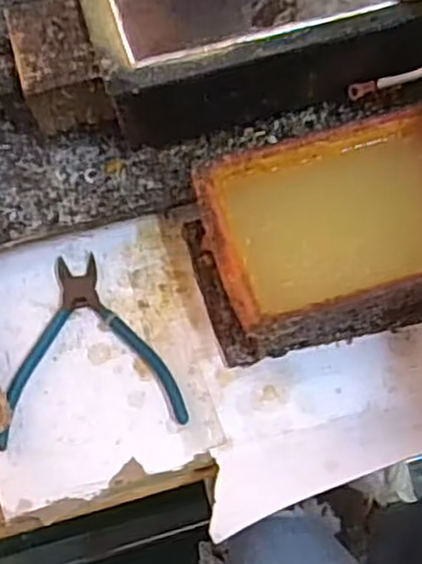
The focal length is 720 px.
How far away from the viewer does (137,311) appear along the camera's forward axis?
21.08 inches

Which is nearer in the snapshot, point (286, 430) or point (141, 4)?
point (286, 430)

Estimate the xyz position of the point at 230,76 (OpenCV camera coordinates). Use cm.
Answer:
(1.5, -14.6, 52.9)

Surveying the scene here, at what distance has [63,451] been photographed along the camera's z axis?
0.49m

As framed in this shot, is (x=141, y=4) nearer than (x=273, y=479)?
No

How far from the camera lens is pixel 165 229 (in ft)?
1.85

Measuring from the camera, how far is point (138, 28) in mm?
543

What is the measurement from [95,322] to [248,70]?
21.1cm

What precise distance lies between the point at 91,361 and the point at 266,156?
0.626 feet

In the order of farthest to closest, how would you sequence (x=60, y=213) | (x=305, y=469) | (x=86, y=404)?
(x=60, y=213) > (x=86, y=404) > (x=305, y=469)

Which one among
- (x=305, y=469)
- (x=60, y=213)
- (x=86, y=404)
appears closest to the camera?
(x=305, y=469)

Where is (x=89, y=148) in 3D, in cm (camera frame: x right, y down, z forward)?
(-9.6, -10.5, 59.6)

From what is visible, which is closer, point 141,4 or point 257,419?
point 257,419

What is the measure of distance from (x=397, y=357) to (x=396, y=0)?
0.848ft

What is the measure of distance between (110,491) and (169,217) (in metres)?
0.21

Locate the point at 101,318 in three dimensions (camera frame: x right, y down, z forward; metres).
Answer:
(-0.078, 0.027, 0.531)

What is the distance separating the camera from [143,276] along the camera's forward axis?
54.7 cm

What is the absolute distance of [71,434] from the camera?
1.634 feet

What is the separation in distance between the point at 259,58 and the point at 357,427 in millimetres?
267

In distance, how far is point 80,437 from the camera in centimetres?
49.7

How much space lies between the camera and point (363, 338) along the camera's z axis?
515 mm

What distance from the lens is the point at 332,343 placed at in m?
0.51

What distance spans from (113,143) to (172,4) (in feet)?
0.37
